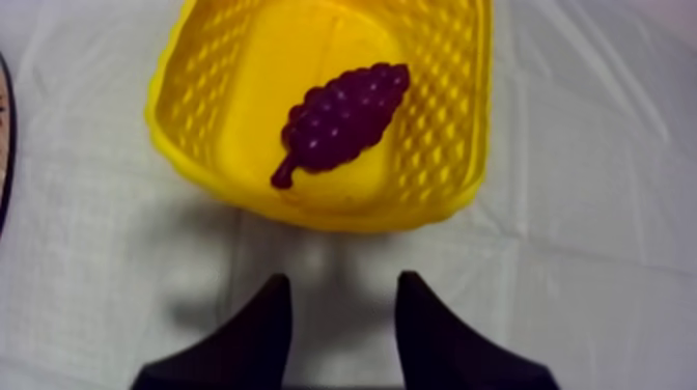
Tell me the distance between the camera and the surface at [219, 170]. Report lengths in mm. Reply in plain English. Roughly 269 mm.
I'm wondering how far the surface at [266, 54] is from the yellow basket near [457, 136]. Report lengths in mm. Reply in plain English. Around 161 mm, point to point.
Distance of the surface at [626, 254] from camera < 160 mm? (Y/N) N
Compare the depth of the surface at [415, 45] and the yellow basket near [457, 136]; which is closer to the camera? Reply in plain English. The yellow basket near [457, 136] is nearer the lens.
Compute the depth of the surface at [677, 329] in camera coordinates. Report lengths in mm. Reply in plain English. I'd estimate 368 mm.
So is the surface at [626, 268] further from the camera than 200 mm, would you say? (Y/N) Y
